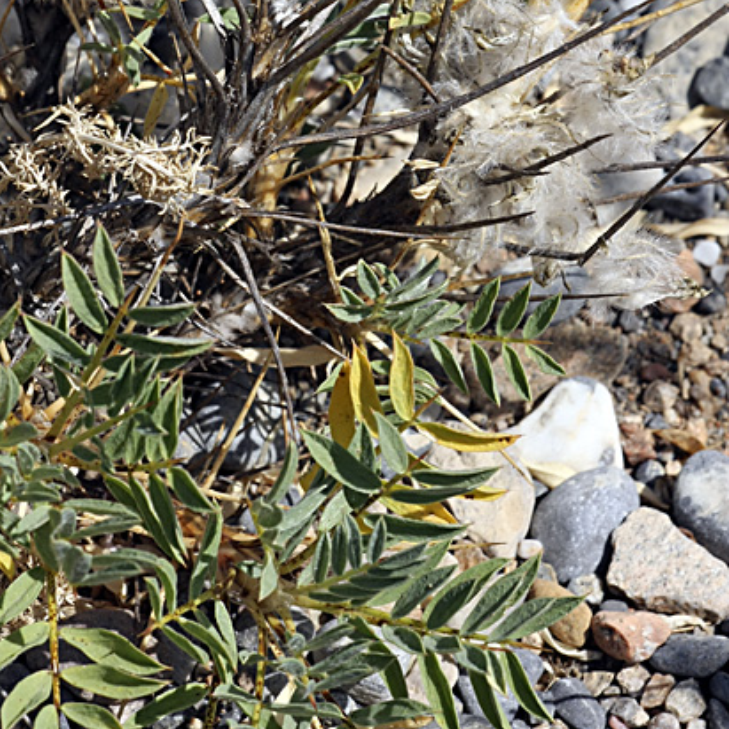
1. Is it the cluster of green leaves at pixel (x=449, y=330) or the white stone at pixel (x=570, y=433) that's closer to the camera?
the cluster of green leaves
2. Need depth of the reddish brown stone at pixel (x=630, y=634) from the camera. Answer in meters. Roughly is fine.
about 0.55 m
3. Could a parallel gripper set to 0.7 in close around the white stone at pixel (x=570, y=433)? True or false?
false
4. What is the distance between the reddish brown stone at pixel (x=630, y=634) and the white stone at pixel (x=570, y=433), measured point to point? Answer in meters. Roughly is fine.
about 0.07 m
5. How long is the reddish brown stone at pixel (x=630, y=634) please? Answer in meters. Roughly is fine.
about 0.02 m
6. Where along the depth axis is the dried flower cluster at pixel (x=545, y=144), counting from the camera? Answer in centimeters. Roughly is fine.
about 52 cm
